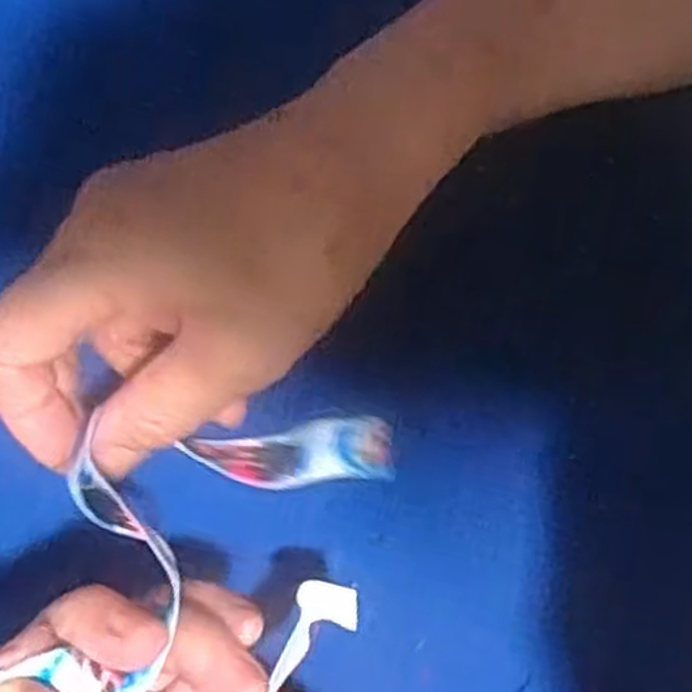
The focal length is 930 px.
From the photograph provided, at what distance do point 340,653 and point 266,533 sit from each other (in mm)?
47

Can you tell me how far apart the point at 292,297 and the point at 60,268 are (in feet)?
0.205

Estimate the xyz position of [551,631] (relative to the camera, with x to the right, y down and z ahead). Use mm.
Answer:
(70, 97, 327)

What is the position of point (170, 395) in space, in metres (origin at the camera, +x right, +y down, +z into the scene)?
(-0.051, 0.014, 0.267)

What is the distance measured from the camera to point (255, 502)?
0.331m

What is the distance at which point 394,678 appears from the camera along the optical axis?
1.047ft

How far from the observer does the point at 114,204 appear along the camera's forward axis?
24.9cm

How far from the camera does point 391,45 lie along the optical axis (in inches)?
10.99

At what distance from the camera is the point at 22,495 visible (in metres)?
0.329

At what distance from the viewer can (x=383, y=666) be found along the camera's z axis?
0.319 meters

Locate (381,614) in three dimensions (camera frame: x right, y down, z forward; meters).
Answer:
(0.012, 0.091, 0.324)

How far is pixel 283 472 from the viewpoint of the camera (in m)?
0.323

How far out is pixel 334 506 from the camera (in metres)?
0.333

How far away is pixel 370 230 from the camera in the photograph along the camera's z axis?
260 mm
